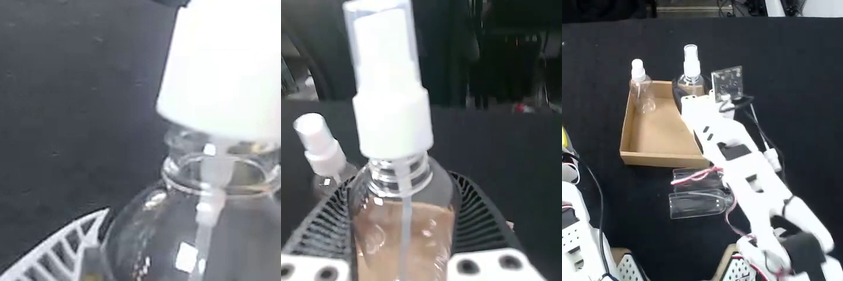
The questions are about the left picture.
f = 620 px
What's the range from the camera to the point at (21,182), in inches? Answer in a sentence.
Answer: Relative to the camera, the point at (21,182) sits at a depth of 13.9 inches.
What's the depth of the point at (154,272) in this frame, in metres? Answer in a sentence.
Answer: From the lens, the point at (154,272) is about 0.104 metres away.
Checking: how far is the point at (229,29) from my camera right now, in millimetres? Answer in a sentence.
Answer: In this image, the depth of the point at (229,29) is roughly 98 millimetres.
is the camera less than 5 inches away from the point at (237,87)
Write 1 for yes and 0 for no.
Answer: 1
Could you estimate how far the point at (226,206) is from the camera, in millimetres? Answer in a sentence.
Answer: The distance from the camera to the point at (226,206) is 104 millimetres.
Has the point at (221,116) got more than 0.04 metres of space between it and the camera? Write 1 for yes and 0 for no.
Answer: 1
